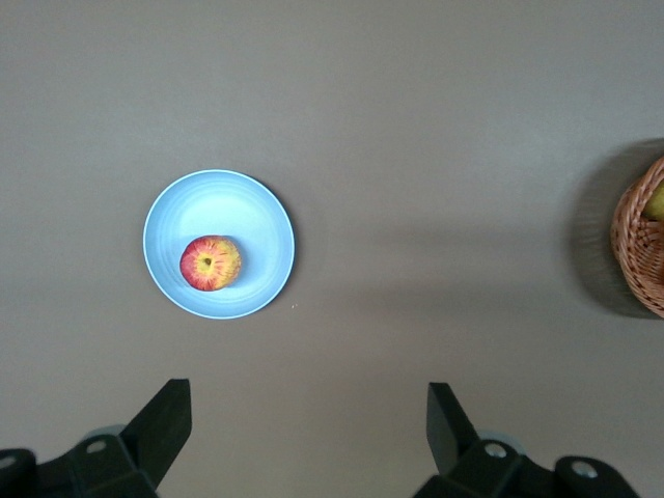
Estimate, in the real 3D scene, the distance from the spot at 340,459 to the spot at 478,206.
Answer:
~424 mm
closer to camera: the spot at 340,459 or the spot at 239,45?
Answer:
the spot at 239,45
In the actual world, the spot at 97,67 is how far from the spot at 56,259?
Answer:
~263 mm
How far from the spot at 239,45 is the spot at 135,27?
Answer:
~132 mm
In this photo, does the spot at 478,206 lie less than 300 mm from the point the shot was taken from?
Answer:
no
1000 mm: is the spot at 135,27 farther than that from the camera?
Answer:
no
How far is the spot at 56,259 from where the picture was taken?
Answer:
~552 mm
